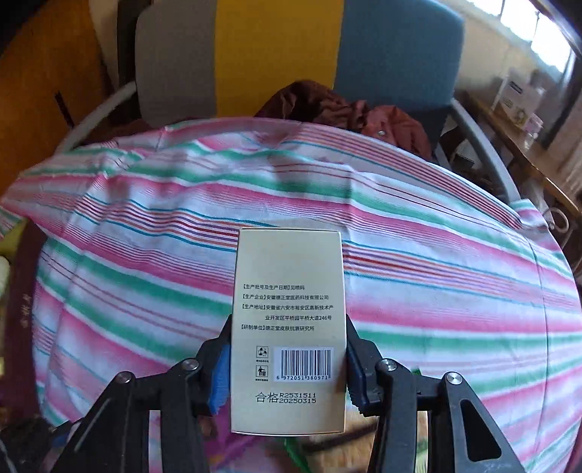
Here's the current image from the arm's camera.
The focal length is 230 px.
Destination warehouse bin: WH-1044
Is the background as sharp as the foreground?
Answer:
No, the background is blurrier.
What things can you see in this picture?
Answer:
A pale printed box held in a black gripper, a striped cloth, a chair with coloured panels, a dark crumpled cloth and a few partly hidden items.
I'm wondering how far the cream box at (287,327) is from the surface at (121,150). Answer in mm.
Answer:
395 mm
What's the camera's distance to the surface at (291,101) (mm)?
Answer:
397 mm
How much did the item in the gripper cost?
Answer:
Can't tell from the photo.
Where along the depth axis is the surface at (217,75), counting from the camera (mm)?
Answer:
595 mm
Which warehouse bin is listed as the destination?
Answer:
The destination warehouse bin is WH-1044.
